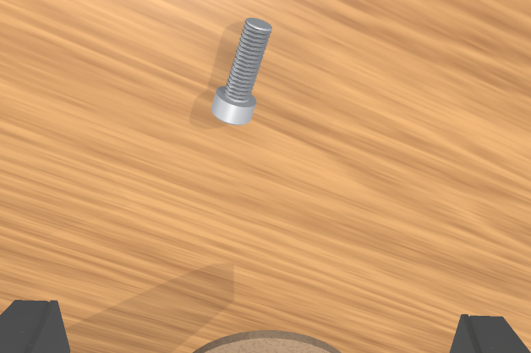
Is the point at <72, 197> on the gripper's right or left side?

That's left.

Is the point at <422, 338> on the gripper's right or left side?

That's right.

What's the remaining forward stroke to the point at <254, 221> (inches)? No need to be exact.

Roughly 3 inches.

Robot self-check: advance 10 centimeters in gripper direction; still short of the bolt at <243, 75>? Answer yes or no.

No.

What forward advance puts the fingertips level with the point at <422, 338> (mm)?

Around 70 millimeters forward.

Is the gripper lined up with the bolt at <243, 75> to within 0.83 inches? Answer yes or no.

No.

